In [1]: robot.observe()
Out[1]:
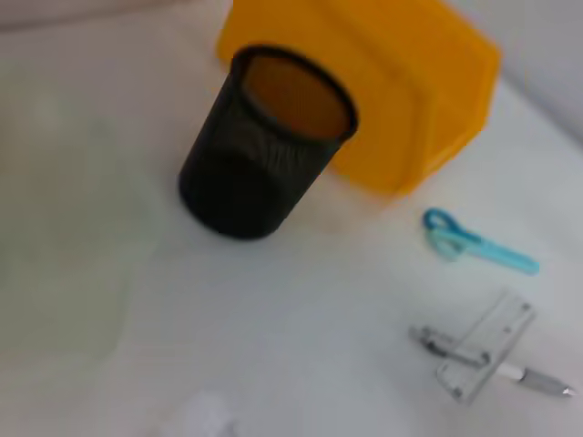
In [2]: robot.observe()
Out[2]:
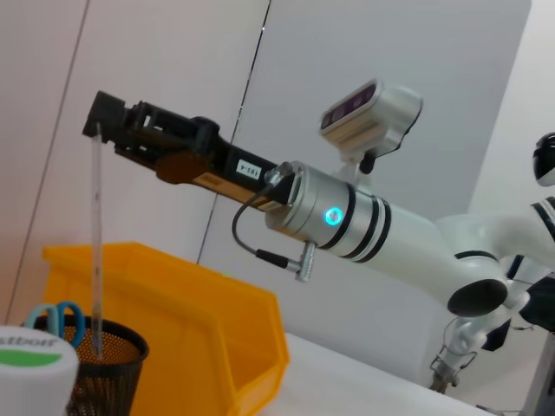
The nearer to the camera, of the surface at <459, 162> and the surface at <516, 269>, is the surface at <459, 162>.
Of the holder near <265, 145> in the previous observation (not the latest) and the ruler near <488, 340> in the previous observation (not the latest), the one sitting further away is the ruler.
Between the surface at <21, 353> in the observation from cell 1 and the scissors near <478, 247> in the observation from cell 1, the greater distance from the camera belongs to the scissors near <478, 247> in the observation from cell 1.
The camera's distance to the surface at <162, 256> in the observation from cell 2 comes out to 58 cm.
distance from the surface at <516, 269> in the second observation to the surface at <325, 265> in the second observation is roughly 130 cm
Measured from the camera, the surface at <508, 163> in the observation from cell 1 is 61 cm away.
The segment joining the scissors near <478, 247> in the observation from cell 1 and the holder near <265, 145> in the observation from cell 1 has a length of 25 cm.
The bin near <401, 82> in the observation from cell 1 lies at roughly 38 cm from the camera.
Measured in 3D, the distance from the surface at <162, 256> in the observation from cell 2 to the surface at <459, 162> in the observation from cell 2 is 47 cm.
